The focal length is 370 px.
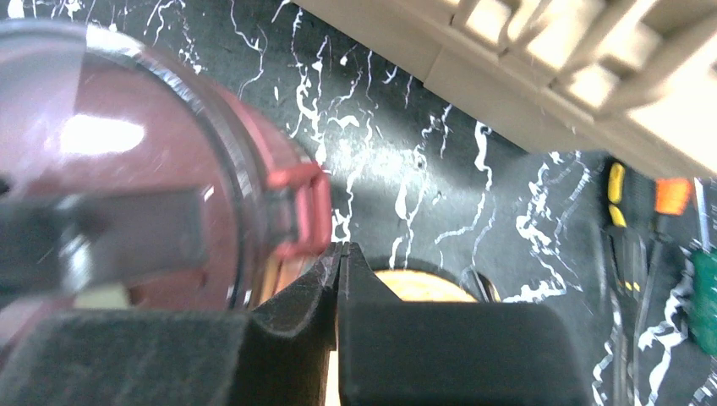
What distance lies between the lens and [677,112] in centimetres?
10.3

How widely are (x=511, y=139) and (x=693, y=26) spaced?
7.40 inches

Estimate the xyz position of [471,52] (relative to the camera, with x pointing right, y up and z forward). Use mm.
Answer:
(38, 53, 125)

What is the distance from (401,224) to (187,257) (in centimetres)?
20.8

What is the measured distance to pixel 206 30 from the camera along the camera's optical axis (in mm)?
292

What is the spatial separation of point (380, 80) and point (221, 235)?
216 mm

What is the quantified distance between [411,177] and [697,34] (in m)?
0.21

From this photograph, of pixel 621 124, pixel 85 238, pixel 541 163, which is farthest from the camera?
pixel 541 163

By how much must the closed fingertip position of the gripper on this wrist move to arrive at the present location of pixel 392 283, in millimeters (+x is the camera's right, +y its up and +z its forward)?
(33, -40, 128)

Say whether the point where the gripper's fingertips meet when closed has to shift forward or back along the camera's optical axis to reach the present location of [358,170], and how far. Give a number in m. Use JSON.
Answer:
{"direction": "forward", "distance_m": 0.146}

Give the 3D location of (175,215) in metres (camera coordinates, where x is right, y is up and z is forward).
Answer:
(-0.053, -0.002, 0.105)

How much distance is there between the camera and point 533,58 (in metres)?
0.11

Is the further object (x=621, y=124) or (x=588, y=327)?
(x=588, y=327)

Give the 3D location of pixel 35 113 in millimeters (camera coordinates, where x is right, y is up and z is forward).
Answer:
(-101, 29, 114)

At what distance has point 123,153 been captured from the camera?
11.3cm

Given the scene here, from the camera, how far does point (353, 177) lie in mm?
296

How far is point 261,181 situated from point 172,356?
0.09 meters

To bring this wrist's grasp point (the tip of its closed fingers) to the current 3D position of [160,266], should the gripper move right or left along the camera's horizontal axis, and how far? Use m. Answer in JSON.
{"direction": "left", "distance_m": 0.047}

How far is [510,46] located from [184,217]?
0.354ft

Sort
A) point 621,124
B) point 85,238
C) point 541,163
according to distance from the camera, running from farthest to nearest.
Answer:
point 541,163 → point 621,124 → point 85,238

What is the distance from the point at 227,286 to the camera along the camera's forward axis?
11.6 cm

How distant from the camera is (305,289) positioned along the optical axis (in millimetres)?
93

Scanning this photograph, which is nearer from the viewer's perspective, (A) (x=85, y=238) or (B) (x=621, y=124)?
(A) (x=85, y=238)

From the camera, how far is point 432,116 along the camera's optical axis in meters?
0.29

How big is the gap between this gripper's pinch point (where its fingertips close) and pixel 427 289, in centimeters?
15.1

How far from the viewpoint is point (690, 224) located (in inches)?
11.36

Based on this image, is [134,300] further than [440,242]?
No
